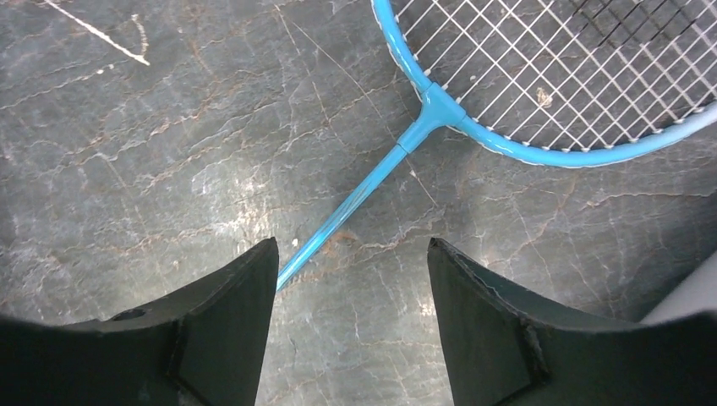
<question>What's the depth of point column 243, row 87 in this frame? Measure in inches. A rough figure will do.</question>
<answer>Point column 243, row 87 sits about 7 in away.</answer>
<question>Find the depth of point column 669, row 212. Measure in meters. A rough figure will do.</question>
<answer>Roughly 0.18 m.</answer>
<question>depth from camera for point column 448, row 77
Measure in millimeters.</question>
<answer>I'd estimate 176 mm.</answer>
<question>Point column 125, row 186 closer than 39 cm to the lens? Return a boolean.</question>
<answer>true</answer>
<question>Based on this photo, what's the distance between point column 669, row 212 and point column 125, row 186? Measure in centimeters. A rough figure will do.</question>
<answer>Approximately 28 cm.</answer>
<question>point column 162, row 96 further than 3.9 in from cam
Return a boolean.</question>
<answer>true</answer>
